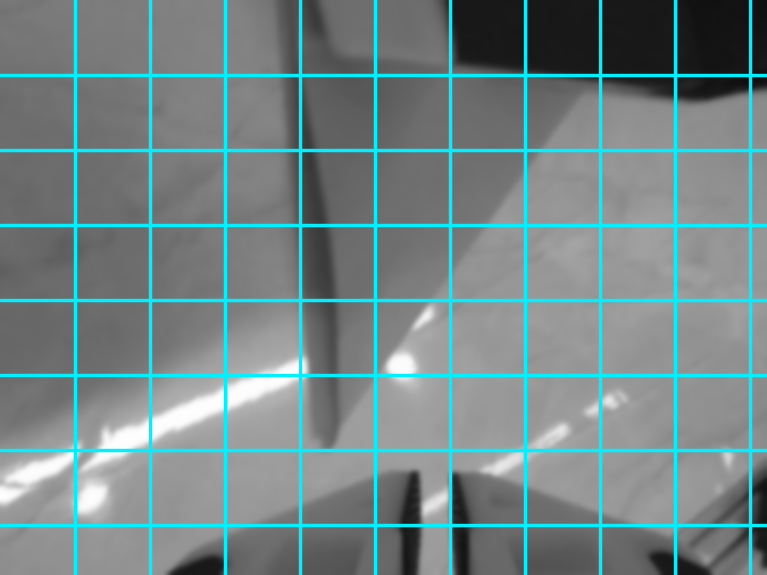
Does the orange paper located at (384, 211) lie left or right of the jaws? Left!
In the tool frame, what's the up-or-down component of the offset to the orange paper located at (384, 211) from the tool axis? Roughly 3.2 cm up.
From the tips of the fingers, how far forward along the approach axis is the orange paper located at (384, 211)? 6.2 cm more.
